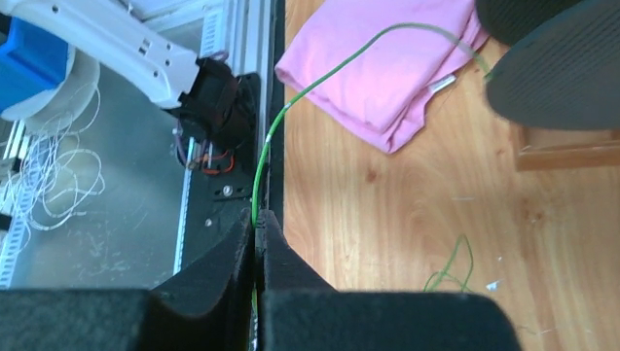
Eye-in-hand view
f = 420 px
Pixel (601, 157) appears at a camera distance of 0.417 m.
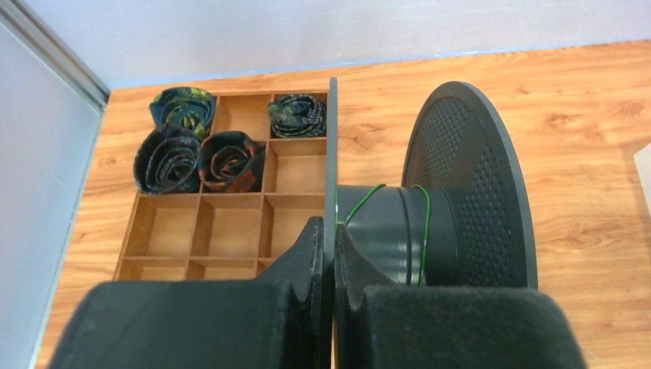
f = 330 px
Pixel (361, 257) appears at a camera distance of 0.101 m.
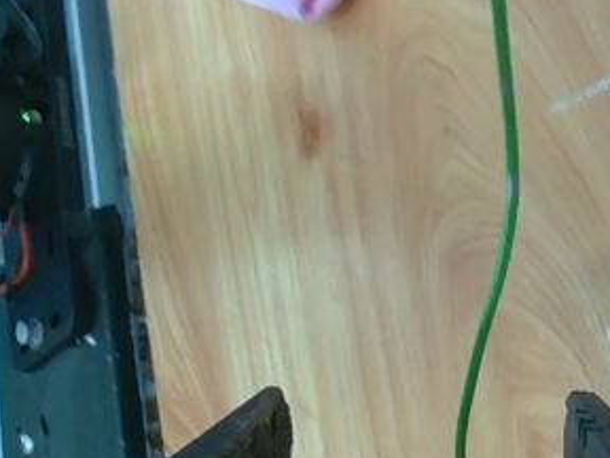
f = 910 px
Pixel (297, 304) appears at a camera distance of 0.279 m.
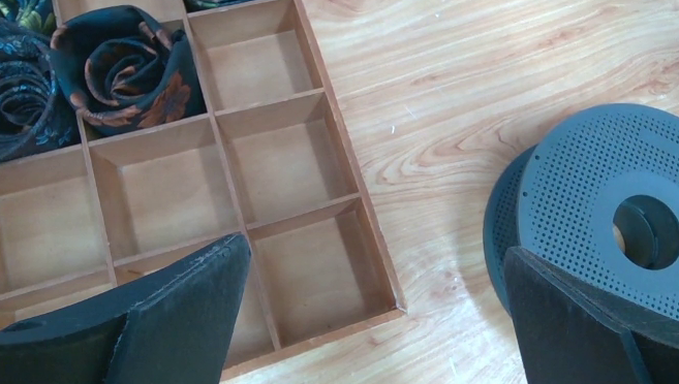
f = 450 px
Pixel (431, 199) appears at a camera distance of 0.364 m.
